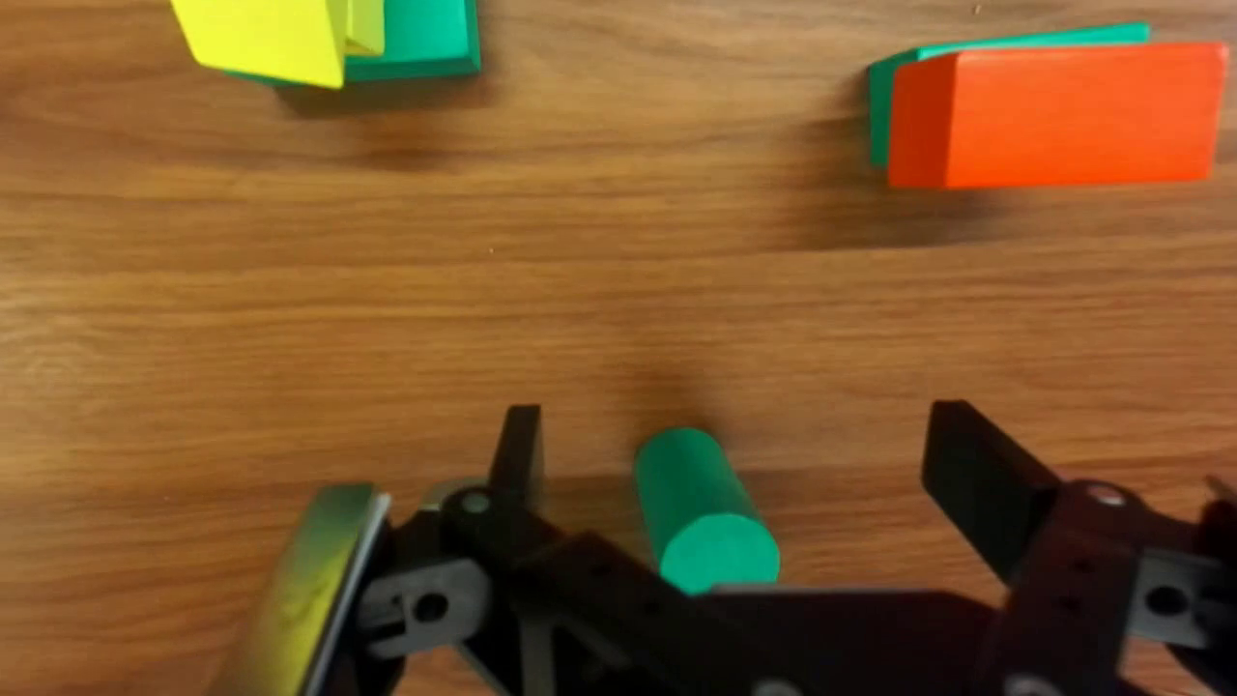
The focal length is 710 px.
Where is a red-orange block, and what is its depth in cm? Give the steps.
Position in the image: (1073, 116)
Edge pixels: (1055, 47), (1059, 186)
Span in the image = √((1059 - 1055)² + (186 - 47)²) = 139 px
Actual span ≈ 2.9 cm
Depth = focal length · actual span / span in the image = 710 · 2.9 / 139 = 14.8 cm
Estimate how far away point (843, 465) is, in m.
0.230
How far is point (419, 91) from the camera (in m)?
0.200
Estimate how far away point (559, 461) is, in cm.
22.5
